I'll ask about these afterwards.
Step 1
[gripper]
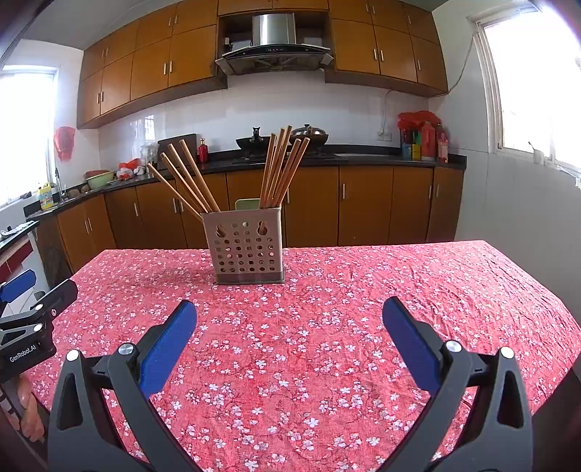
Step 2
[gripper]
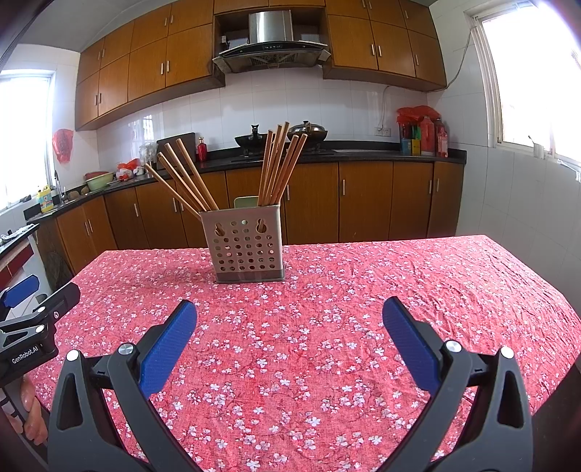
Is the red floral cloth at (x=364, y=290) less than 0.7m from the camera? Yes.
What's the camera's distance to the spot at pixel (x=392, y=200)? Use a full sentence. The spot at pixel (x=392, y=200) has a depth from the camera of 1.59m.
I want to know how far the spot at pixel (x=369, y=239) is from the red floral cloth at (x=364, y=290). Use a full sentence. The segment joining the spot at pixel (x=369, y=239) and the red floral cloth at (x=364, y=290) has a length of 1.43m.
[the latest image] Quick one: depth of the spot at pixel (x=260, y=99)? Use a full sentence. The z-distance from the camera to the spot at pixel (x=260, y=99) is 1.77m.
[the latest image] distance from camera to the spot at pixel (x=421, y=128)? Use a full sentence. Along the camera's viewing axis, the spot at pixel (x=421, y=128) is 1.59m out.
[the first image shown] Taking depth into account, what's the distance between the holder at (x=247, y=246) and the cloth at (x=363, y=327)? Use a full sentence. The vector from the holder at (x=247, y=246) to the cloth at (x=363, y=327) has a length of 0.23m.
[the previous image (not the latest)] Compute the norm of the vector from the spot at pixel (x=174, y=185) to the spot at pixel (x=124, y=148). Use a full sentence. The distance from the spot at pixel (x=174, y=185) to the spot at pixel (x=124, y=148) is 1.20m.
